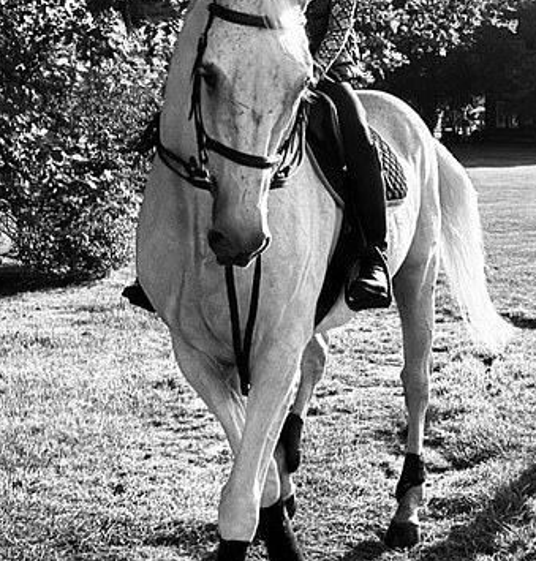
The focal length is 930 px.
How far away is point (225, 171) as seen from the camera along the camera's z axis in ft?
8.67

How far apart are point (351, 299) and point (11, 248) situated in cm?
1320

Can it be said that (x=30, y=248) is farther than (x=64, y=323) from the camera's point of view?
Yes

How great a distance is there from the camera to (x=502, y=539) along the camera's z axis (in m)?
4.18

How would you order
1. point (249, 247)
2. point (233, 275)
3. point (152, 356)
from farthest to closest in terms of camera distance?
point (152, 356)
point (233, 275)
point (249, 247)

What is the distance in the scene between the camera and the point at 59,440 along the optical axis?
6.15 m

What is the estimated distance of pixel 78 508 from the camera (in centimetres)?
485

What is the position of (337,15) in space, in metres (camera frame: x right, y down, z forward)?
(0.28, -1.05, 3.67)

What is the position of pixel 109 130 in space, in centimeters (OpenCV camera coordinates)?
(-241, -230, 1423)

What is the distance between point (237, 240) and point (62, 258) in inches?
473

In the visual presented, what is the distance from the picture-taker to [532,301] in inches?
444

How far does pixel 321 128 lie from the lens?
3.70 meters

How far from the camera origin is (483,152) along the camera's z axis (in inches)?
2436

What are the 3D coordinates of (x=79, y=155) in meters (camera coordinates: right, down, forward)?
(-2.74, -1.82, 13.57)

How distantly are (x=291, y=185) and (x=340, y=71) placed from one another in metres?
1.42

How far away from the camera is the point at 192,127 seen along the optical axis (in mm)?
2900

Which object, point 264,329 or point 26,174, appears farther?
point 26,174

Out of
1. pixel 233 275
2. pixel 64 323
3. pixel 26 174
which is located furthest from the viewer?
pixel 26 174

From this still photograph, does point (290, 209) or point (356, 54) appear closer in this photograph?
point (290, 209)

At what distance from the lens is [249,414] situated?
9.96 ft

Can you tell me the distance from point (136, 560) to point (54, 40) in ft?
25.3

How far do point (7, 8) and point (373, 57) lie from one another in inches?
176

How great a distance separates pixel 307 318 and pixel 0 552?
197 centimetres
